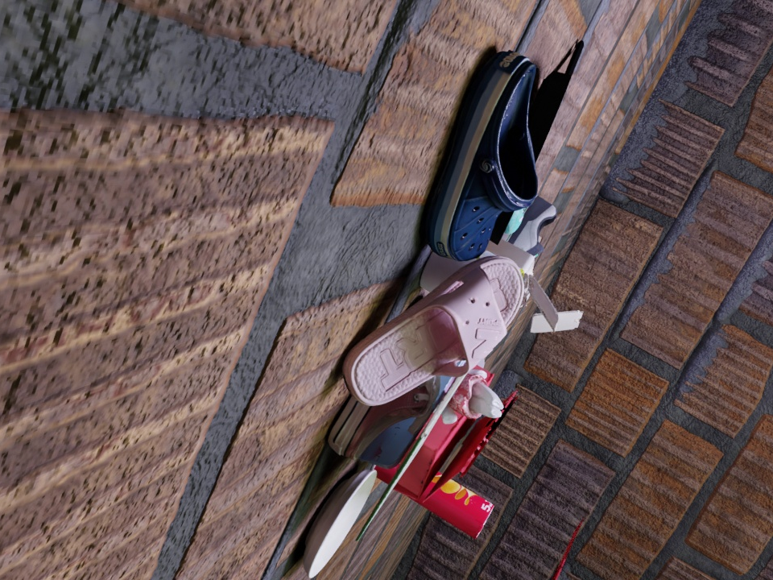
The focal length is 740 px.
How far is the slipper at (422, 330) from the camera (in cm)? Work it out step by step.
Edge pixels: (355, 398), (523, 275)
Physical size parallel to the image plane ≈ 22.6 cm
Size in the image = √((523 − 355)² + (398 − 275)²) = 208 px
Distance from the camera = focal length × physical size ÷ size in the image = 740 × 22.6 ÷ 208 = 80.4 cm
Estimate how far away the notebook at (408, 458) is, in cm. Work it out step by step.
Edge pixels: (462, 375), (356, 541)
Physical size parallel to the image plane ≈ 25.8 cm
Size in the image = √((462 − 356)² + (541 − 375)²) = 197 px
Distance from the camera = focal length × physical size ÷ size in the image = 740 × 25.8 ÷ 197 = 96.9 cm
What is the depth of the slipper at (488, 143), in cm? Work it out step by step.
Edge pixels: (528, 58), (457, 260)
Physical size parallel to the image plane ≈ 22.2 cm
Size in the image = √((528 − 457)² + (260 − 58)²) = 214 px
Distance from the camera = focal length × physical size ÷ size in the image = 740 × 22.2 ÷ 214 = 76.8 cm
